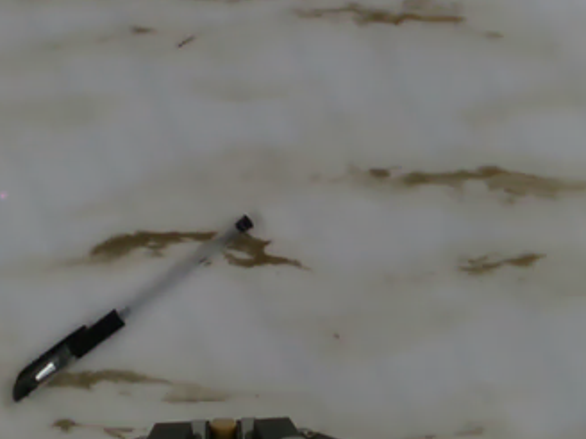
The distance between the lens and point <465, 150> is 437 mm.
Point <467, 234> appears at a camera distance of 433 mm.
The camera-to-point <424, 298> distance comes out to 428 mm.
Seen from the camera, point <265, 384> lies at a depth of 416 mm.
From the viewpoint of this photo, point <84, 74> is 422 mm away.
